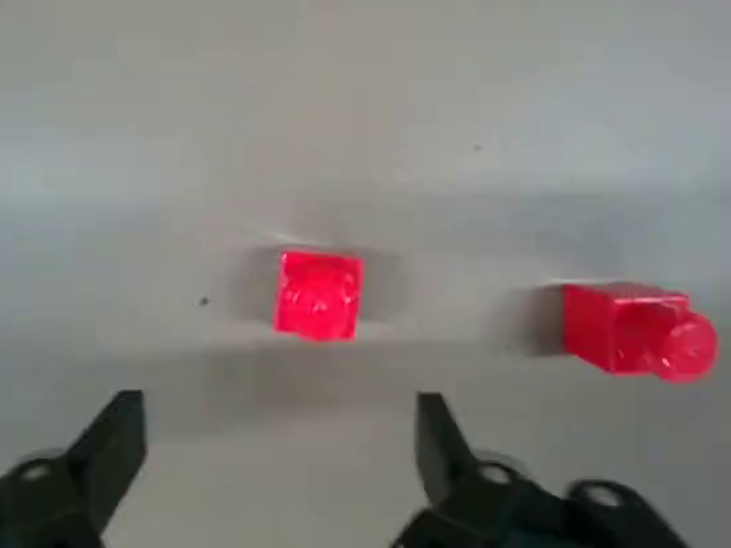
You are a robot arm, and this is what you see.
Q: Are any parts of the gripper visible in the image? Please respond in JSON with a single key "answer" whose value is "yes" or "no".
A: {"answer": "yes"}
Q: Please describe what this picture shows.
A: The picture shows two red blocks on a grey surface, one near the centre and one towards the right, with the black fingers of a gripper visible along the bottom edge.
Q: you're the gripper. is the point at x=320, y=295 less than 2.2 cm from your fingertips? Reply YES or NO.
A: NO.
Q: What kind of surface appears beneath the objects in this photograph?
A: The objects are on a plain, smooth grey surface.
